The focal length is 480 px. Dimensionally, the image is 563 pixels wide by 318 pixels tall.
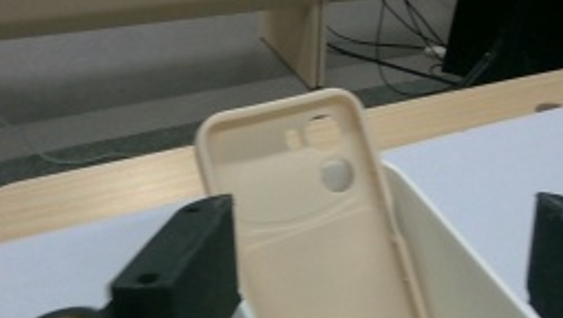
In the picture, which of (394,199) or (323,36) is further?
(323,36)

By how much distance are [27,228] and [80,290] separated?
101 mm

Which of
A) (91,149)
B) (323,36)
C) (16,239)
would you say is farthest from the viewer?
(323,36)

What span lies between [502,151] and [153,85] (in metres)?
1.64

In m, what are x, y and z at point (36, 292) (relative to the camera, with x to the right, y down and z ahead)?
(-0.142, 0.079, 0.296)

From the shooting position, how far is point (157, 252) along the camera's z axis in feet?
0.26

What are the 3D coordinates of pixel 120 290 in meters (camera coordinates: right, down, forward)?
(-0.022, 0.018, 0.069)

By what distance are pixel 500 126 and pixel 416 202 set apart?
0.877ft

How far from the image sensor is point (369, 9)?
2.16 meters

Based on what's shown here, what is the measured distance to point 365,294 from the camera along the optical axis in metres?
0.22

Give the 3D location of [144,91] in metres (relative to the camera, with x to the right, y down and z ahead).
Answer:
(-0.487, -0.241, 1.842)

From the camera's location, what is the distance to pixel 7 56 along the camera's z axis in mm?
2078

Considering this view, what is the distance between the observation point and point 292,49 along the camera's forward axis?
6.250ft

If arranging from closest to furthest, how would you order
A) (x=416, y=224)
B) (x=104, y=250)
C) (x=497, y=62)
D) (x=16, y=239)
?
(x=416, y=224), (x=104, y=250), (x=16, y=239), (x=497, y=62)

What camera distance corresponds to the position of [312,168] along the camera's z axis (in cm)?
22.9

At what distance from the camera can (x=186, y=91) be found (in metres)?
1.84

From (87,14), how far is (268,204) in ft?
4.59

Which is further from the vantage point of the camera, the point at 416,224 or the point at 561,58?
the point at 561,58

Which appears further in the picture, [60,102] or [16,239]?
[60,102]

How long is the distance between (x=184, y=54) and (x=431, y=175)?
1.85 m

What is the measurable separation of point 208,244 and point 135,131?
162.2cm

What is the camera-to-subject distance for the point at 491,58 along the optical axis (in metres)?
1.43

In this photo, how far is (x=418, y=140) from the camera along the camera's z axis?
1.493ft
